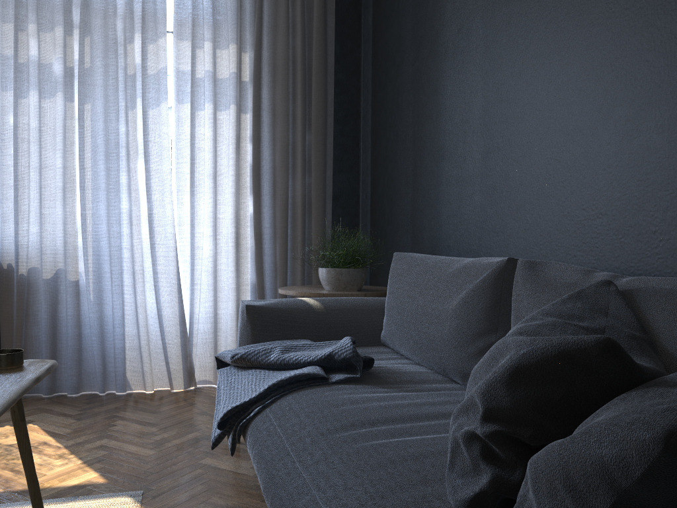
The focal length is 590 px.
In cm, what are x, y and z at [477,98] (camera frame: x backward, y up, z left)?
(-234, 65, -55)

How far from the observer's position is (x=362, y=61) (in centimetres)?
378

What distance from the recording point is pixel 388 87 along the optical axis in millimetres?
3322

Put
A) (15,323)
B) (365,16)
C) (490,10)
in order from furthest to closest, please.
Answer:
(365,16), (15,323), (490,10)

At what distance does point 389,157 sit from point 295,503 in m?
2.48

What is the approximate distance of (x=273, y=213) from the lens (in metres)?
3.49

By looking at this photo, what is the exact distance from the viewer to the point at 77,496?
190 centimetres

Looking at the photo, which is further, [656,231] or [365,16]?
[365,16]

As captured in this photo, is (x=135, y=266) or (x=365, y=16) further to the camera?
(x=365, y=16)

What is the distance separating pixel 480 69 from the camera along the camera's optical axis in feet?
7.58

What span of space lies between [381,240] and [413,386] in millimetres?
1794

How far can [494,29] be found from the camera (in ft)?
7.25

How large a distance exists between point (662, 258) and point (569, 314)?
1.82ft

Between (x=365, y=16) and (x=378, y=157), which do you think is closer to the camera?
(x=378, y=157)

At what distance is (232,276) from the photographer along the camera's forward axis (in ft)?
11.3

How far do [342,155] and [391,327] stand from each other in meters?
1.90

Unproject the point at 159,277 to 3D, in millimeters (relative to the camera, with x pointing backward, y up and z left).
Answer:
(-3248, -78, 995)

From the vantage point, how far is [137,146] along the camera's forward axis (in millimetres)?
3258

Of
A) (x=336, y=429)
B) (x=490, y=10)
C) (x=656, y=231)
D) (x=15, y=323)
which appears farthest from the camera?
(x=15, y=323)

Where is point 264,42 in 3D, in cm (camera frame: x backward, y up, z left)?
(-343, 129, 43)

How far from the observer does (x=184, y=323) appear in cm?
334

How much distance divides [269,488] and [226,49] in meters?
2.76

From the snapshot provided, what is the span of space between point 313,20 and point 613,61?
2.31 metres
